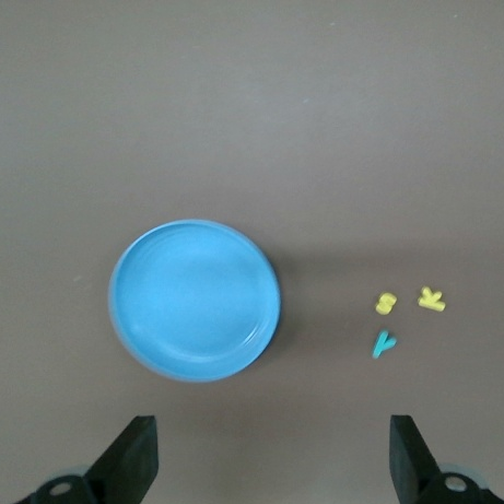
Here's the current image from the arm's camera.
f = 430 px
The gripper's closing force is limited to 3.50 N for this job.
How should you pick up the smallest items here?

Close the fingers gently around one piece at a time, coming down close to the surface without pressing into it.

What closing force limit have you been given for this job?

My closing force is limited to 3.50 N.

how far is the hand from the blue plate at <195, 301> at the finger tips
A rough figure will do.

It's 37 centimetres.

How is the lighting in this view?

Fairly dim, with soft shadows

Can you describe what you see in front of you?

A round blue plate sits on a plain grey-brown surface, left of centre. To its right are three small letter-shaped pieces, two yellow and one blue. The dark tips of my gripper show at the bottom corners.

